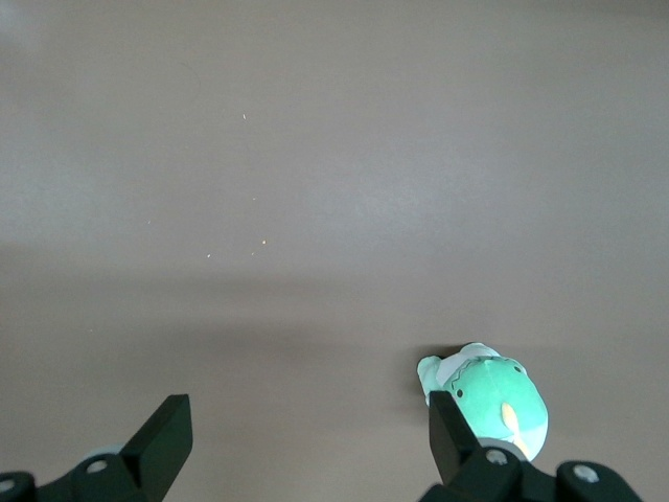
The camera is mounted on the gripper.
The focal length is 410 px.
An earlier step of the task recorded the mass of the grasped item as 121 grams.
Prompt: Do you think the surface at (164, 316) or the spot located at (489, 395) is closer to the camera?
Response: The spot located at (489, 395)

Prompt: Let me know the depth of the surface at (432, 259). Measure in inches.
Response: 22.7 in

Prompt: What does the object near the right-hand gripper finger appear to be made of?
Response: Soft plush fabric

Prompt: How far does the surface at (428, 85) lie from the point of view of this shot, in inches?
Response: 22.2 in

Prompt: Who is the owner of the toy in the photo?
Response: The photo cannot show this.

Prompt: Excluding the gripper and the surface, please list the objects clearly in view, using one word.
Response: Toy

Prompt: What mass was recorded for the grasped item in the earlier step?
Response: 121 grams

